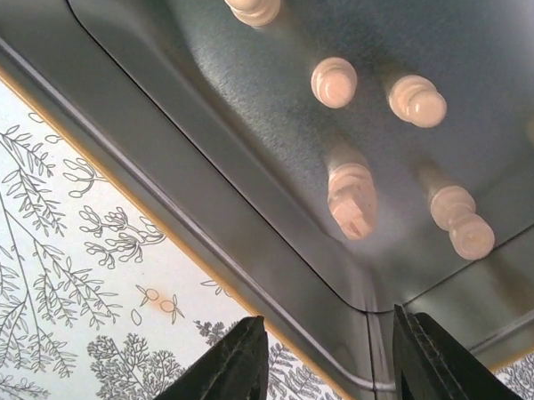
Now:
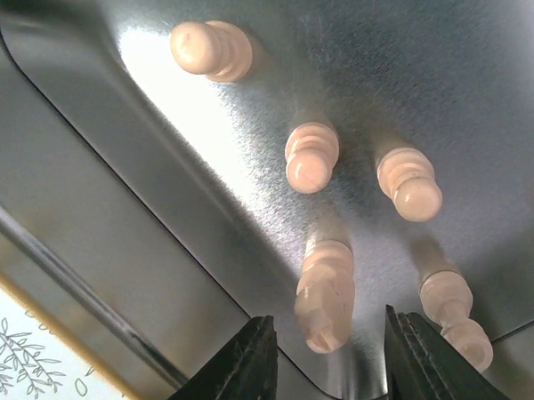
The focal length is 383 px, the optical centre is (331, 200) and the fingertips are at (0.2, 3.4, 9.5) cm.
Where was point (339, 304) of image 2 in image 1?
[365, 203]
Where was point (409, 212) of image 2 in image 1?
[420, 118]
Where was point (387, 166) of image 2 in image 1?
[397, 91]
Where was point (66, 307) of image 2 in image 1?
[159, 209]
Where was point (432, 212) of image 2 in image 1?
[439, 116]
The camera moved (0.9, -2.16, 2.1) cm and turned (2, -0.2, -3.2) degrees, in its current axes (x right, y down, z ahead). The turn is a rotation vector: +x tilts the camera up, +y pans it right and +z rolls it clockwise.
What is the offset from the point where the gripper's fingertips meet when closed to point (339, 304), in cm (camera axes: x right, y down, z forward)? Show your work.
Same point in image 1: (365, 203)
Lens distortion: small
With the camera's turn undone = (365, 203) rotated by (-2, 0.2, 3.2) degrees = (366, 218)
Shift in y = 218 - 304 = -86 px
Pixels from centre = 218 - 200 = 18 px
Depth = (focal length · move down - pixels from centre · move ahead) / shift = (383 · (-2.16) - 18 · 2.1) / (-86) = (-827.28 - 37.8) / (-86) = -865.08 / (-86) = 10.1 cm
Right of the camera = (x - centre x) · depth / focal length = (339 - 331) · 10.1 / 383 = 0.2 cm
Down from the camera = (y - centre y) · depth / focal length = (304 - 200) · 10.1 / 383 = 2.7 cm
From the fingertips = (right, down, depth) - fingertips = (0.2, 2.7, 10.1) - (0.2, 3.4, 9.5) = (0.0, -0.7, 0.6) cm
Would closing now pinch that exact spot? maybe
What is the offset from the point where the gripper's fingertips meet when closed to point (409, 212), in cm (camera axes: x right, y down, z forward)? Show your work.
Same point in image 1: (420, 118)
Lens distortion: small
With the camera's turn undone = (420, 118) rotated by (-2, 0.2, 3.2) degrees = (425, 137)
Shift in y = 137 - 212 = -75 px
Pixels from centre = 137 - 200 = -63 px
Depth = (focal length · move down - pixels from centre · move ahead) / shift = (383 · (-2.16) - (-63) · 2.1) / (-75) = (-827.28 - (-132.3)) / (-75) = -694.98 / (-75) = 9.3 cm
Right of the camera = (x - centre x) · depth / focal length = (409 - 331) · 9.3 / 383 = 1.9 cm
Down from the camera = (y - centre y) · depth / focal length = (212 - 200) · 9.3 / 383 = 0.3 cm
From the fingertips = (right, down, depth) - fingertips = (1.9, 0.3, 9.3) - (0.2, 3.4, 9.5) = (1.7, -3.1, -0.2) cm
Would closing now pinch that exact spot? no
